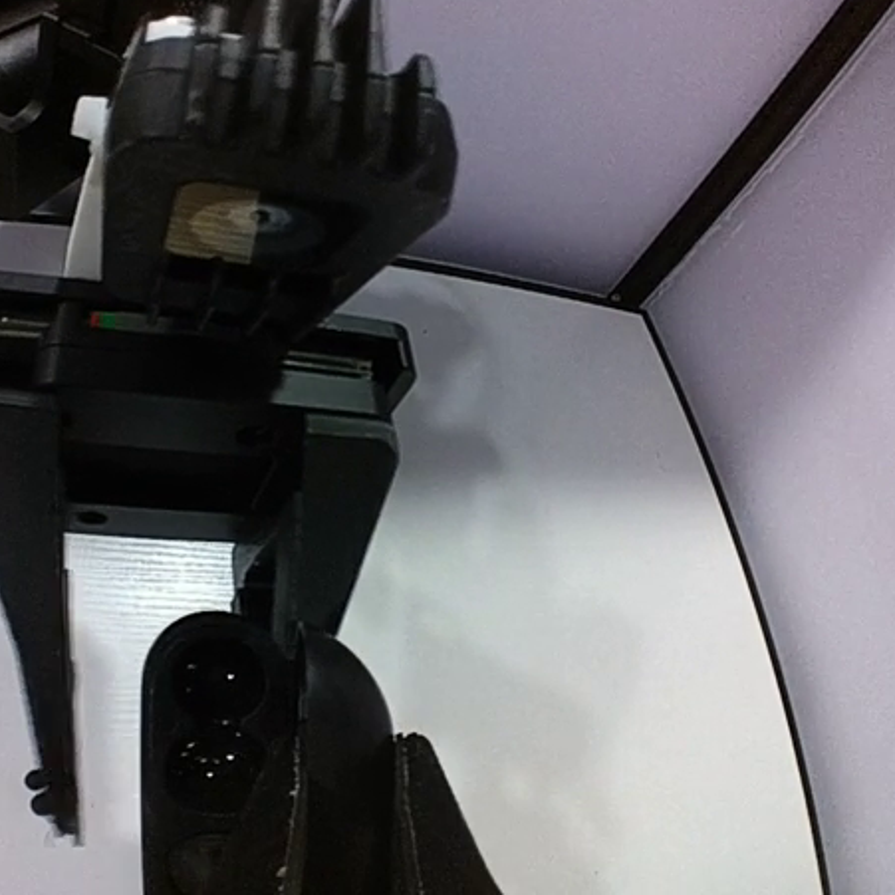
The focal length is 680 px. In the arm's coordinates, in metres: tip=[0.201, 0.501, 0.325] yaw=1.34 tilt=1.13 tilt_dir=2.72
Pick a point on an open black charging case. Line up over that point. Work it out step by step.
Open black charging case: pixel (211, 727)
Where the gripper would land: (152, 822)
Gap right in the image ≈ -0.018 m (measured parallel to the ground, though from here the point appears right of the landing spot)
Gap up in the image ≈ 0.008 m
Image right, in the arm's axes = (cos(yaw), sin(yaw)) = (cos(1.34), sin(1.34)) = (0.229, 0.973)
Image up, in the arm's axes = (-sin(yaw), cos(yaw)) = (-0.973, 0.229)
Move = gap right * image right + gap up * image up = -0.018 * (0.229, 0.973) + 0.008 * (-0.973, 0.229) = (-0.012, -0.016) m
New position = tip + move = (0.201, 0.501) + (-0.012, -0.016) = (0.189, 0.485) m
Length of the move = sqrt((-0.012)^2 + (-0.016)^2) = 0.02000 m
Already lined up (within 0.02 m)? 0.02000 >= 0.02, so no
